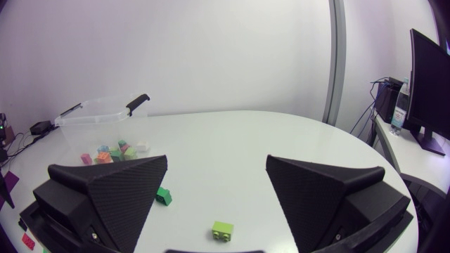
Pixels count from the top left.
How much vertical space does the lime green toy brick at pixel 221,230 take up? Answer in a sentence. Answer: I'd say 32 mm.
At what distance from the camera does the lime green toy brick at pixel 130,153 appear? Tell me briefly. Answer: Close to 344 mm.
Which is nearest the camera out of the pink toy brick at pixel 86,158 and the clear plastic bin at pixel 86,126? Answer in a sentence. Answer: That would be the clear plastic bin.
